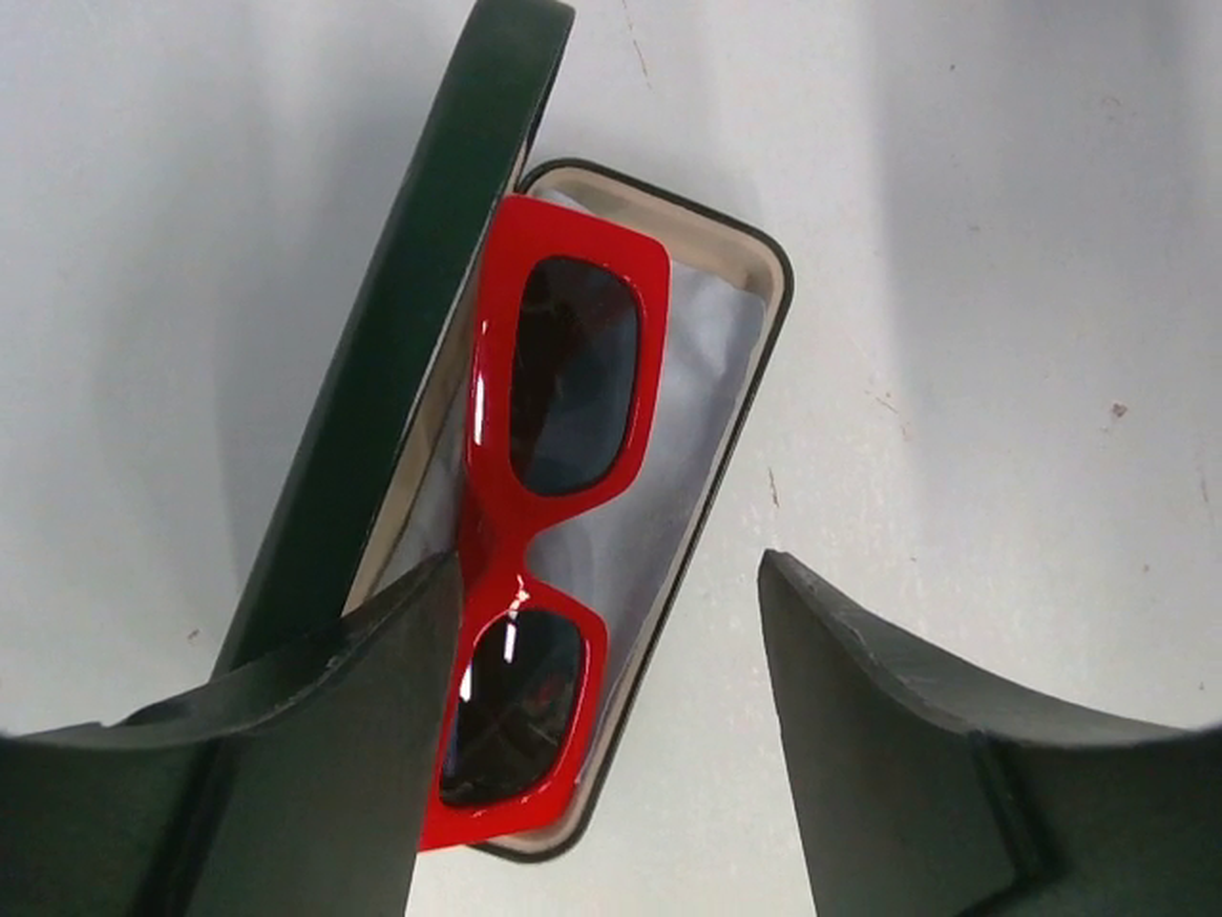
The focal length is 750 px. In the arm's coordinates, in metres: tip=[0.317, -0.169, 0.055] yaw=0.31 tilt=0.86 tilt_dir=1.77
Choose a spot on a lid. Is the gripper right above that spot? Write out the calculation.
Lid: at (499, 77)
Spot straight below the gripper: (590, 530)
Gap right in the image ≈ -0.019 m
Gap up in the image ≈ 0.072 m
Image right, in the arm's axes = (cos(yaw), sin(yaw)) = (cos(0.31), sin(0.31)) = (0.952, 0.305)
Image up, in the arm's axes = (-sin(yaw), cos(yaw)) = (-0.305, 0.952)
Move = gap right · image right + gap up · image up = -0.019 · (0.952, 0.305) + 0.072 · (-0.305, 0.952) = (-0.040, 0.063) m
Target = tip + move = (0.317, -0.169) + (-0.040, 0.063) = (0.277, -0.106) m
Length of the move = √((-0.040)² + 0.063²) = 0.075 m
Lined up (within 0.02 m)? 0.075 ≥ 0.02, so no
